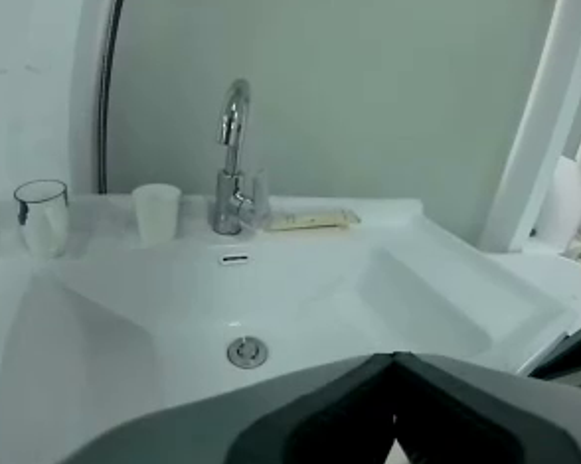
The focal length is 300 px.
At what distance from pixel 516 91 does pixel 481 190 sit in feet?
1.631

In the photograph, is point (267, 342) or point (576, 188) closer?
point (267, 342)

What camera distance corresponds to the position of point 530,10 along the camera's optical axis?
2.555ft

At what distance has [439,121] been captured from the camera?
35.25 inches

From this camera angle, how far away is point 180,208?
560 millimetres

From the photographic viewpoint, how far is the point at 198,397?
1.378 ft

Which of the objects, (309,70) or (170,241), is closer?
(170,241)

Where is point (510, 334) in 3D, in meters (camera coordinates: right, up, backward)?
(0.329, -0.174, -0.372)

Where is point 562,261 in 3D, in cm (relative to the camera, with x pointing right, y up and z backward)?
(149.8, -21.5, -123.2)

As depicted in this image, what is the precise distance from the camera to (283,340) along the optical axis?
1.748 feet

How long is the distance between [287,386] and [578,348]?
0.286 meters

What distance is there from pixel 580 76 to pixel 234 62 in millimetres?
1511

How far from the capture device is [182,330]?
0.514 meters

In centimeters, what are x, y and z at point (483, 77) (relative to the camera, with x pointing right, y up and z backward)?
(69.8, 58.8, -86.9)

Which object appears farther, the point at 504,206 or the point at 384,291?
the point at 504,206

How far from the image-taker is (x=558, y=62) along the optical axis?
0.866 metres

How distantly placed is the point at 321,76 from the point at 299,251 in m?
0.450

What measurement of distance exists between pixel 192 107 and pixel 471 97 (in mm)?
944

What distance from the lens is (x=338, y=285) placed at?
624mm

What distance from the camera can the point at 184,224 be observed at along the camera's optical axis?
1.794 feet

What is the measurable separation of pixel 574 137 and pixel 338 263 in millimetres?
2094

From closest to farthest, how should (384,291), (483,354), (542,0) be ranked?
1. (483,354)
2. (384,291)
3. (542,0)

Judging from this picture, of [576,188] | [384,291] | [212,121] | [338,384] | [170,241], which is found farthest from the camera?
[576,188]
